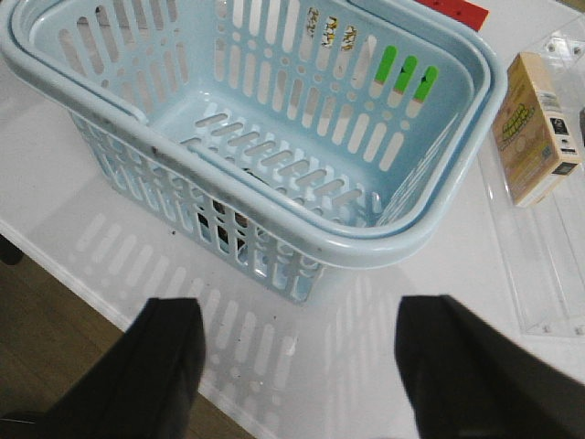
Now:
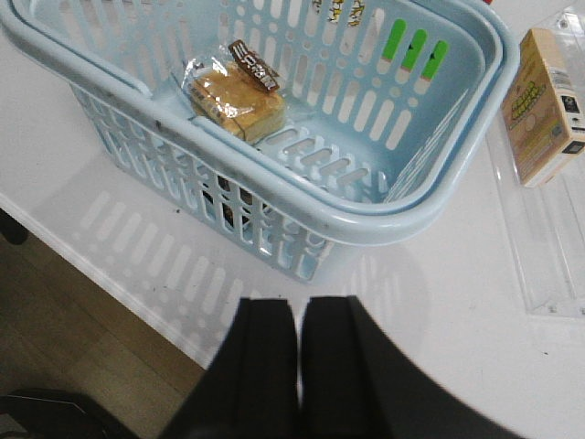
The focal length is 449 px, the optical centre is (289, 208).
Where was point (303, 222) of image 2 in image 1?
[296, 246]
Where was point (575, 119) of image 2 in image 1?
[564, 140]
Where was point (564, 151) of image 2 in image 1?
[554, 172]
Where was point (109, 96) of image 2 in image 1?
[106, 123]
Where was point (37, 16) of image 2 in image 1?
[37, 44]
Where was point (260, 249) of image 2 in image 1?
[255, 270]
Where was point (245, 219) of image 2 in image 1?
[240, 241]
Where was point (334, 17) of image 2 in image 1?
[328, 42]
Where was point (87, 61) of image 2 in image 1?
[84, 88]
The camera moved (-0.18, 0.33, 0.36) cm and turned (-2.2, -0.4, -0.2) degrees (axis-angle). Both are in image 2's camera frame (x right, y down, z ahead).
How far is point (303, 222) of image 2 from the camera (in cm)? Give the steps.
Match in image 1: (296, 246)
Lens distortion: small
With the camera's turn undone = (296, 246) rotated by (2.2, 0.4, 0.2) degrees = (299, 229)
Disparity in y = 229 − 222 = 7 px, too small to triangulate
Depth by eye ≈ 24.1 cm
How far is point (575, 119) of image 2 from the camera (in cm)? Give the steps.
Match in image 1: (564, 140)
Lens distortion: small
With the camera's turn undone = (564, 140) rotated by (2.2, 0.4, 0.2) degrees = (570, 123)
Disparity in x = 570 − 575 = -5 px, too small to triangulate
Depth by eye ≈ 42.7 cm
